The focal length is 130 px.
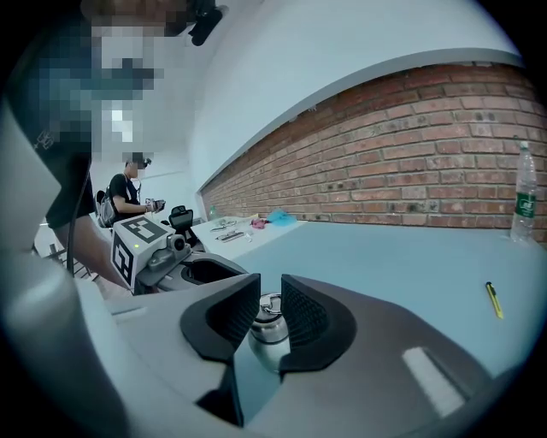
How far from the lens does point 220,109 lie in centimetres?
104.5

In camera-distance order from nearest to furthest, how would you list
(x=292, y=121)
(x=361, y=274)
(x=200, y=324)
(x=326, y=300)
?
(x=200, y=324)
(x=326, y=300)
(x=361, y=274)
(x=292, y=121)

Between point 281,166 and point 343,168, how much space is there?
1.399ft

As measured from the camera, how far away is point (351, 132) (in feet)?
1.554

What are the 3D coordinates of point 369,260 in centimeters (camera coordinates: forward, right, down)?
(31.9, 28.4, 12.4)

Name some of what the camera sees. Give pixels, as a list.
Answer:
- lid [269, 310]

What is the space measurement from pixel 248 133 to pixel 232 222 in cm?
77.6

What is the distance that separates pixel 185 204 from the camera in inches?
124.72

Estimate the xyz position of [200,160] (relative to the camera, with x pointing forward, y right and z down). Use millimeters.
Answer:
(1999, -1266, -1017)

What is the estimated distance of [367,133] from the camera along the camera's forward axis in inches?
16.73

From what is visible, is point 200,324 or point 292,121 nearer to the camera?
point 200,324

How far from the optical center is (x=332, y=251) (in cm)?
42.4

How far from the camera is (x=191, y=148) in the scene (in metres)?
2.391

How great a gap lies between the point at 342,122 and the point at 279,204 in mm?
659

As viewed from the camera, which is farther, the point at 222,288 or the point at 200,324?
the point at 222,288

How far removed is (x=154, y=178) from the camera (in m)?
2.606

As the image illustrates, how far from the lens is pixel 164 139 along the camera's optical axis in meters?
2.607

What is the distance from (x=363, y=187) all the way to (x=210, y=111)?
6.032 feet
